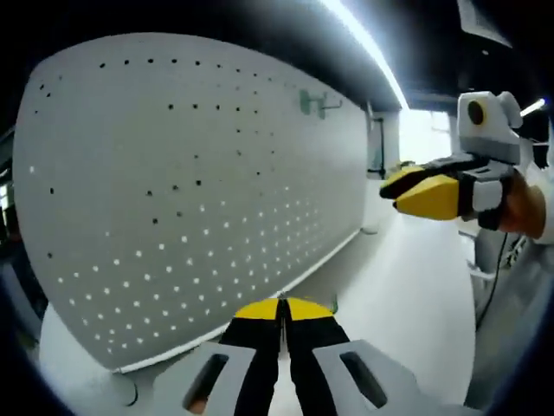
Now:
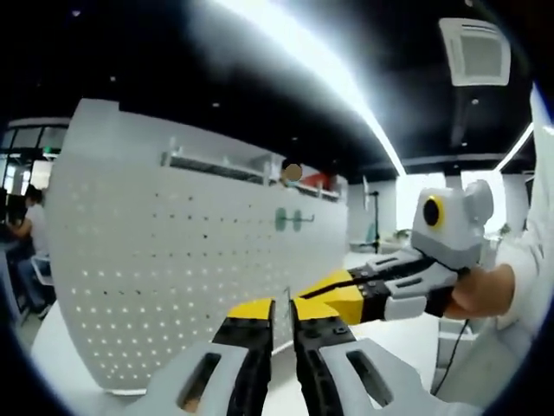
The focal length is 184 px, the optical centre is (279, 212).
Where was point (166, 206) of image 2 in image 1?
[165, 71]
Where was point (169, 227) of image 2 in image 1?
[168, 94]
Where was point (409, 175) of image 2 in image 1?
[412, 109]
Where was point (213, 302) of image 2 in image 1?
[231, 199]
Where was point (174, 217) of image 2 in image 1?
[175, 83]
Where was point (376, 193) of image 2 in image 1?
[382, 120]
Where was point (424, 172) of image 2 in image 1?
[428, 108]
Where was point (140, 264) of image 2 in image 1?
[125, 151]
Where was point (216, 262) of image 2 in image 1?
[233, 140]
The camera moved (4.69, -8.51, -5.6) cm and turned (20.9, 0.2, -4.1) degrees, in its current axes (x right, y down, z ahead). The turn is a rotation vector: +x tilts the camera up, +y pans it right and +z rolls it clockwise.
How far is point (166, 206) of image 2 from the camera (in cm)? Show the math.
Match in image 1: (165, 71)
Lens distortion: too large to triangulate
Depth: about 20.6 cm
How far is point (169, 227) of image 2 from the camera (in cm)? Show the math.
Match in image 1: (168, 94)
Lens distortion: too large to triangulate
Depth: about 20.9 cm
